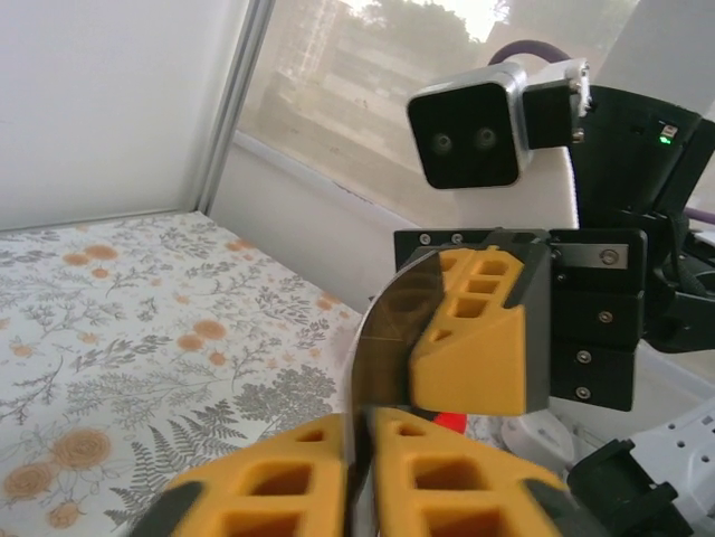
**What lateral correction lines the TCP up with the thin dark plastic credit card @ (387, 330)?**
0.7cm right

